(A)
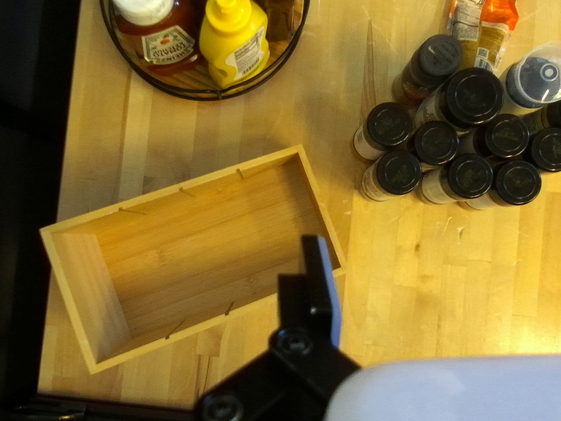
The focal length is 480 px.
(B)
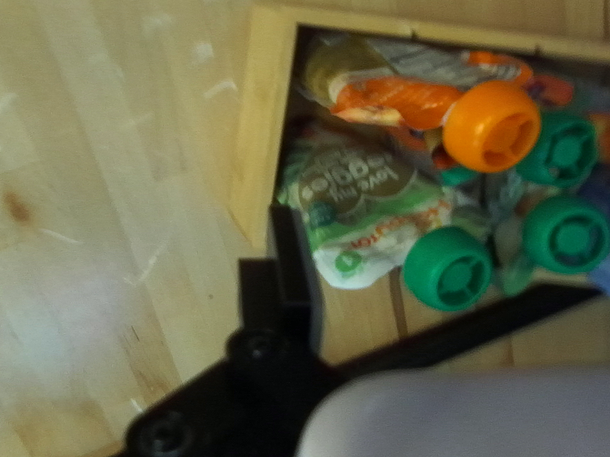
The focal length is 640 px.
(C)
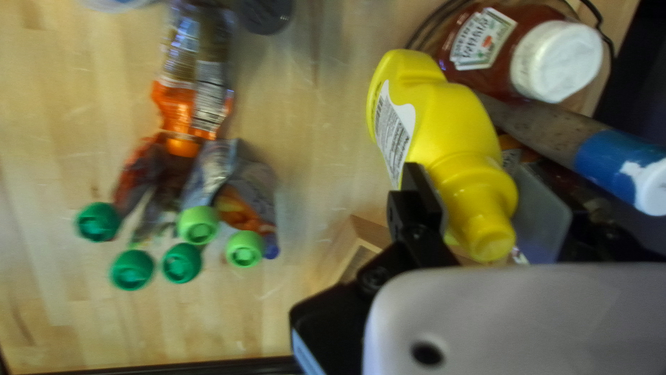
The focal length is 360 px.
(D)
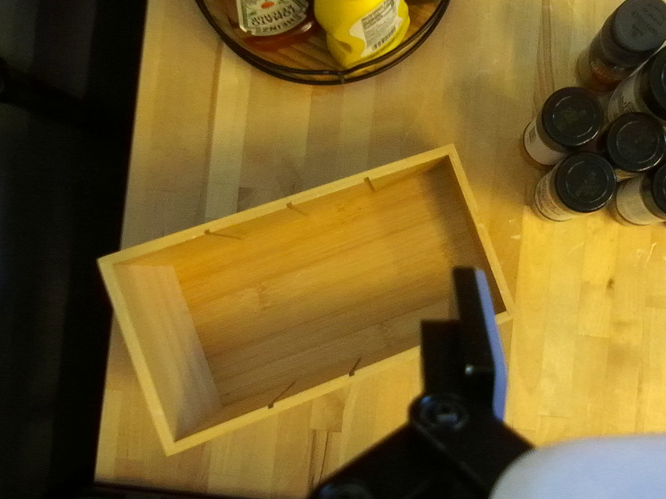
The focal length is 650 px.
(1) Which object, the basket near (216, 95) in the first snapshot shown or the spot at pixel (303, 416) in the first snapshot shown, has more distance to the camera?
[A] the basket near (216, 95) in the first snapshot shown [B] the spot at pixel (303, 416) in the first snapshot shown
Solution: [A] the basket near (216, 95) in the first snapshot shown
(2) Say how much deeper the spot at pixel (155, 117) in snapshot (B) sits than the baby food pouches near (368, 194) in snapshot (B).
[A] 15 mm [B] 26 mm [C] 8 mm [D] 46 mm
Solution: [D] 46 mm
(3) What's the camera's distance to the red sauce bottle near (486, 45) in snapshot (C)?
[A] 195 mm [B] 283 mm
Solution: [B] 283 mm
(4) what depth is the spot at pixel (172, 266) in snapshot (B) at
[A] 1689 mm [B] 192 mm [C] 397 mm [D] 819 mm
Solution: [C] 397 mm
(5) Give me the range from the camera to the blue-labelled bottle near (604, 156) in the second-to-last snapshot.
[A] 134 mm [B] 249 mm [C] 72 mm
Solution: [B] 249 mm
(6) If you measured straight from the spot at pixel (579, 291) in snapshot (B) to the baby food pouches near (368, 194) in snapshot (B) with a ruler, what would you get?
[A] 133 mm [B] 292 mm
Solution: [B] 292 mm
